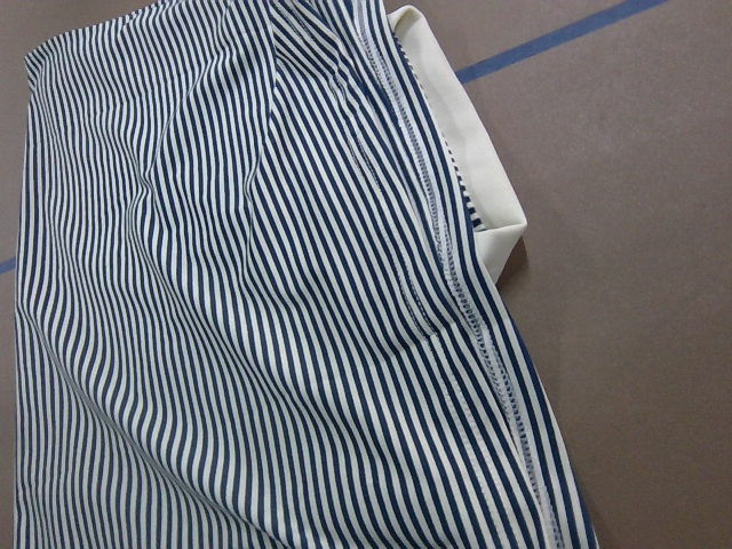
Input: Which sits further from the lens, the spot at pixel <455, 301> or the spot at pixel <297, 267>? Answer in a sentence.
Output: I'd go with the spot at pixel <297, 267>.
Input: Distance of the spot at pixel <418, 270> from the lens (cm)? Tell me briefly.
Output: About 26.7 cm from the camera.
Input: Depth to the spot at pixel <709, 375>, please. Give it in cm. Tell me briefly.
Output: 21.8 cm or so.
